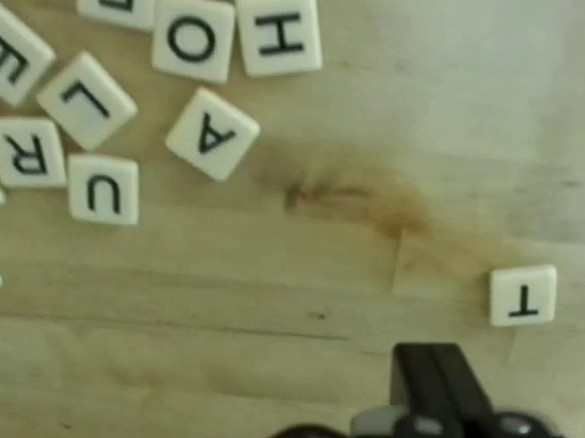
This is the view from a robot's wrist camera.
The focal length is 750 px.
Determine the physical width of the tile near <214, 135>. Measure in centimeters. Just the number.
1.9
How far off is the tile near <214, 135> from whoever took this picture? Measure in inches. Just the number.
7.8
